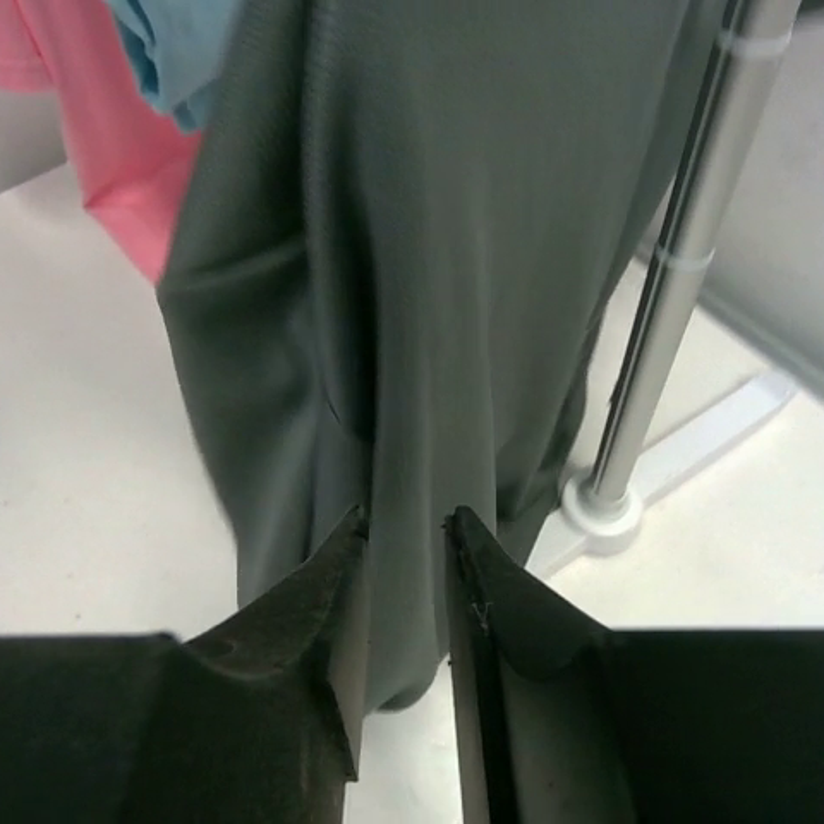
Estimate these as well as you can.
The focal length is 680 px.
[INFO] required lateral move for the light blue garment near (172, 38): left
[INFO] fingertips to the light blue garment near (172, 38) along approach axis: 367 mm
